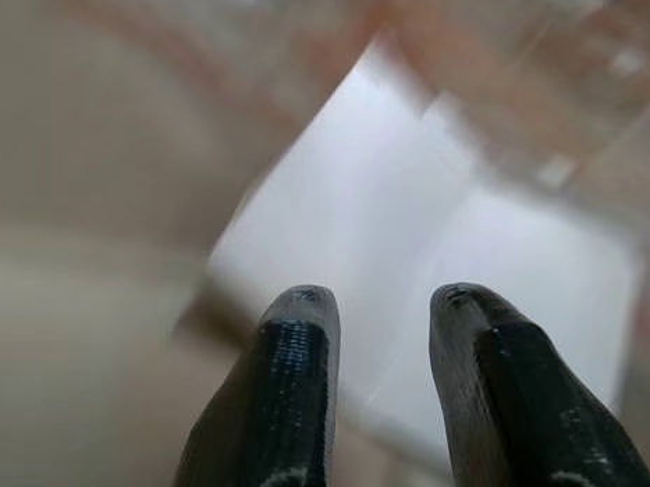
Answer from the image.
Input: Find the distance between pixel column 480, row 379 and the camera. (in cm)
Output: 7.0 cm
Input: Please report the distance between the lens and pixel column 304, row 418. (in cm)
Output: 6.2 cm
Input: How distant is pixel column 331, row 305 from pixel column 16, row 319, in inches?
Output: 2.6 in
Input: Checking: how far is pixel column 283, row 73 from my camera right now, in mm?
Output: 212 mm
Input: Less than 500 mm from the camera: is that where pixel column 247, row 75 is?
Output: yes
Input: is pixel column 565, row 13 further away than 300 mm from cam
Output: yes
